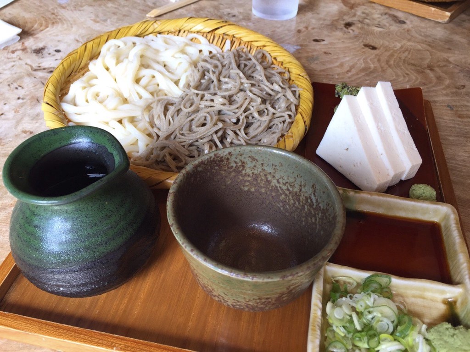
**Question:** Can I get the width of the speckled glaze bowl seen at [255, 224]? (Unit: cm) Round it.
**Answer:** Something like 11 centimetres.

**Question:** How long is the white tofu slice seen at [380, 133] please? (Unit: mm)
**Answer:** Probably 78 millimetres.

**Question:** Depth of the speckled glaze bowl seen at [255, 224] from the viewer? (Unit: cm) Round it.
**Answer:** I'd say 34 centimetres.

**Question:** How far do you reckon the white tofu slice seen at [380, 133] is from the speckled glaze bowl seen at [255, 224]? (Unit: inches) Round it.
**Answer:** Around 5 inches.

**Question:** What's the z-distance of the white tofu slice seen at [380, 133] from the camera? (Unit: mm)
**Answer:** Close to 389 millimetres.

